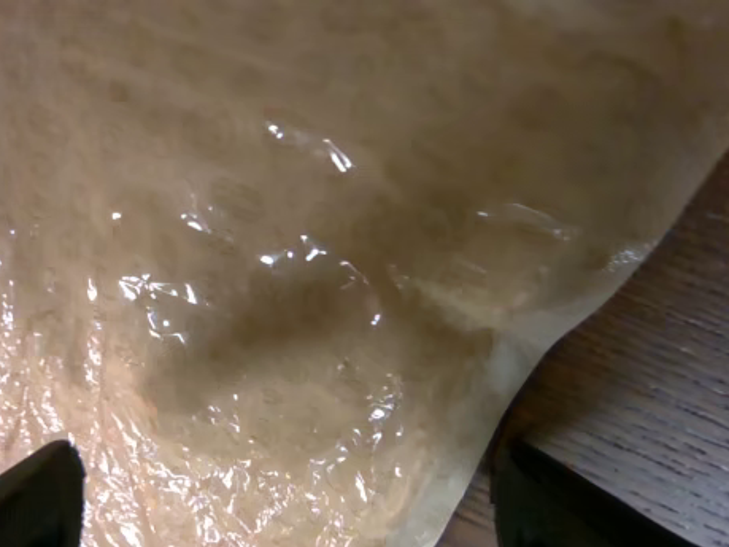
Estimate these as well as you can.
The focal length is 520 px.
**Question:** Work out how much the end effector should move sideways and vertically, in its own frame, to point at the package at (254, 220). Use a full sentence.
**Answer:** The gripper should go 0.9 cm to the left and 4.2 cm up.

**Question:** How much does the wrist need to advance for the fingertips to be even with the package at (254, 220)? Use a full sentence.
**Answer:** In the pointing direction, the distance still to close between the jaws and the package at (254, 220) is 1.7 cm.

